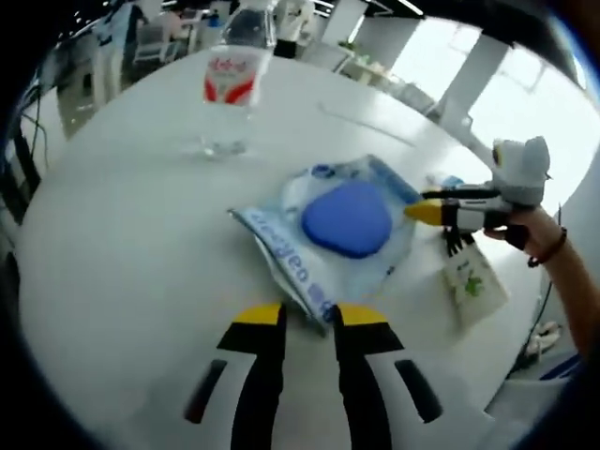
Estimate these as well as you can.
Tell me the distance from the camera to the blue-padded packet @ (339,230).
Around 164 millimeters
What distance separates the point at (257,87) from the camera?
Around 134 millimeters
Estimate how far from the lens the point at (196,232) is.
Around 132 millimeters
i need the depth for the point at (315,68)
Around 664 millimeters
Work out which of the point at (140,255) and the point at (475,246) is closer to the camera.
The point at (140,255)
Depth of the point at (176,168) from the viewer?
Around 158 millimeters
